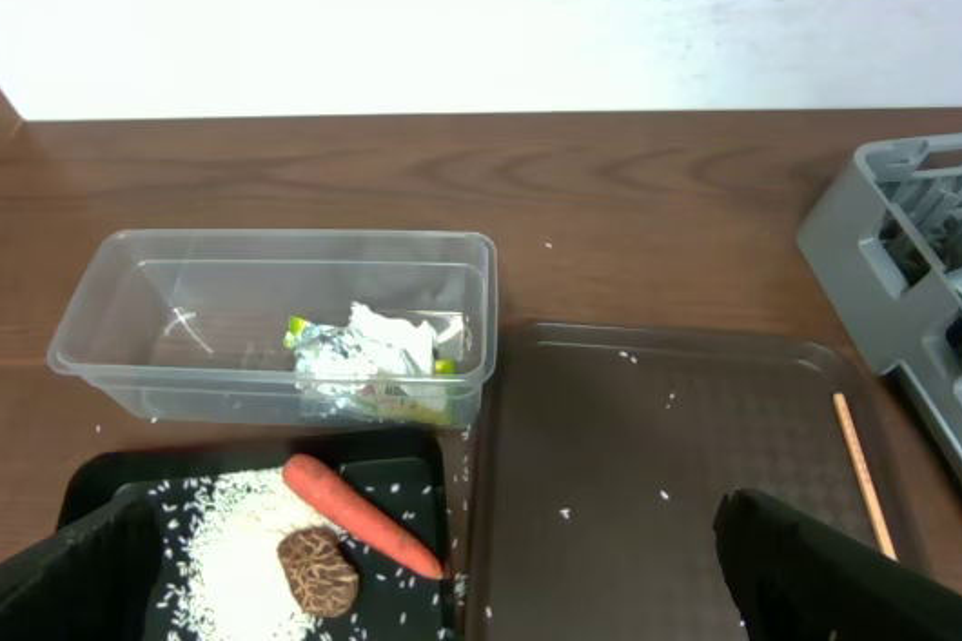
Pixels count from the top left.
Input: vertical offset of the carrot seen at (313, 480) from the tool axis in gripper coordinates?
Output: down 8.7 inches
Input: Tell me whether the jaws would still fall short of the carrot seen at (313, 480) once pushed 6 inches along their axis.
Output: yes
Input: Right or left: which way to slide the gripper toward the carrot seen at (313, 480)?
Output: left
